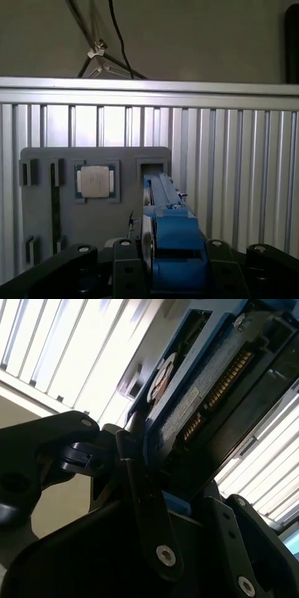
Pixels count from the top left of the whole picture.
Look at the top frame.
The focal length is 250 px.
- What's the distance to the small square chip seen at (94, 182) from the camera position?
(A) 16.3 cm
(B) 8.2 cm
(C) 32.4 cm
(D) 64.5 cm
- C
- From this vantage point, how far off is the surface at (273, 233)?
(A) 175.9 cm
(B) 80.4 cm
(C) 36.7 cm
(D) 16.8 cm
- C
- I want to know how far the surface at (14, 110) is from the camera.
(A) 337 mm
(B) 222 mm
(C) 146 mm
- A
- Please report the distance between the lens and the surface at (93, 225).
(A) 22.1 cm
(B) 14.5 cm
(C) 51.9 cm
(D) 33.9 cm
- D
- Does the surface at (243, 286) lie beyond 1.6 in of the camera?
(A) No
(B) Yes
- B
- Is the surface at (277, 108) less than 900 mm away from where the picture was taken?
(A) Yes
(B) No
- A
